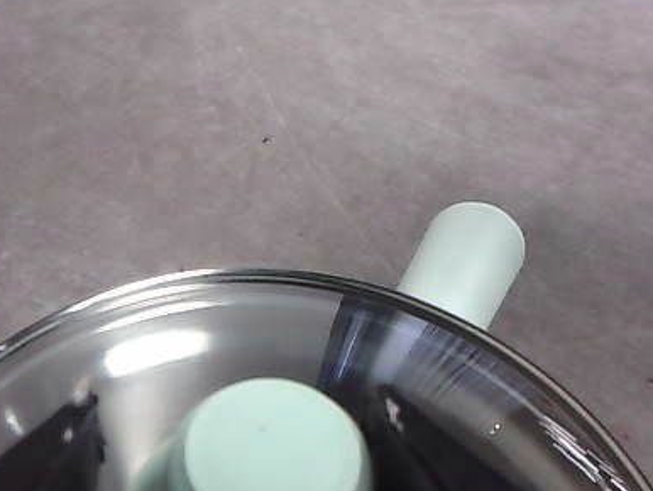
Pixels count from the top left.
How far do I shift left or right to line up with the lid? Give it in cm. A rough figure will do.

Left 2 cm

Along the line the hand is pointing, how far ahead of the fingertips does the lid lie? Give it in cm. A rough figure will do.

About 6 cm

